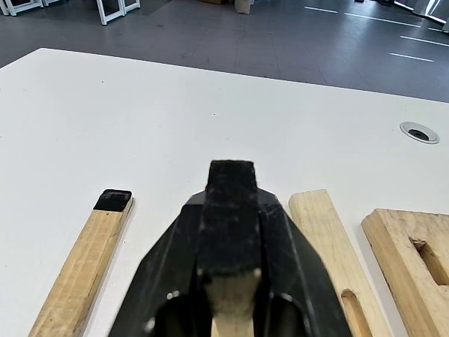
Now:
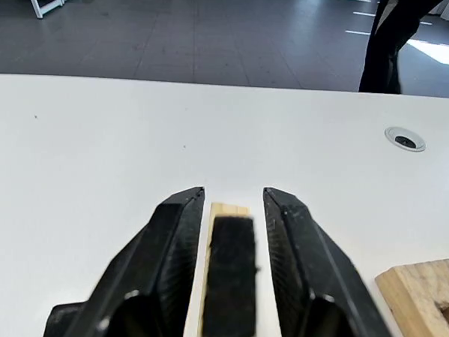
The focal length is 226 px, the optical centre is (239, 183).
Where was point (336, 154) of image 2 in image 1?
[349, 136]
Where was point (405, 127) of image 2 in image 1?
[421, 123]
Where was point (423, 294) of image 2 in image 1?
[399, 230]
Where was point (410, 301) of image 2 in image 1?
[386, 233]
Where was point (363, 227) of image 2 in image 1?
[361, 189]
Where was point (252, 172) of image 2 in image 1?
[269, 139]
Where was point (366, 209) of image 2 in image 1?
[366, 177]
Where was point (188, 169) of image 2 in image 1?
[216, 130]
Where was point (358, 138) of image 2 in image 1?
[373, 127]
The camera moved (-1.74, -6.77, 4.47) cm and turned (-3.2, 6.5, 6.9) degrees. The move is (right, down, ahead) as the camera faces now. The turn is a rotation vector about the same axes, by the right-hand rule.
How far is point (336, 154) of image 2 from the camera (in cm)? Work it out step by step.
In image 1: (349, 136)
Lens distortion: small
Without the rotation = (349, 136) rotated by (3.2, -6.5, -6.9) degrees = (313, 114)
Disparity in y = 114 − 154 = -40 px
Pixels from centre = 114 − 183 = -69 px
Depth = (focal length × move down − pixels from centre × move ahead) ÷ disparity = (226 × (-6.77) − (-69) × 4.47) ÷ (-40) = (-1530.02 − (-308.43)) ÷ (-40) = -1221.59 ÷ (-40) = 30.5 cm
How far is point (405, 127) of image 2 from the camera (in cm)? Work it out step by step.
In image 1: (421, 123)
Lens distortion: small
Without the rotation = (421, 123) rotated by (3.2, -6.5, -6.9) degrees = (376, 96)
Disparity in y = 96 − 127 = -31 px
Pixels from centre = 96 − 183 = -87 px
Depth = (focal length × move down − pixels from centre × move ahead) ÷ disparity = (226 × (-6.77) − (-87) × 4.47) ÷ (-31) = (-1530.02 − (-388.89)) ÷ (-31) = -1141.13 ÷ (-31) = 36.8 cm
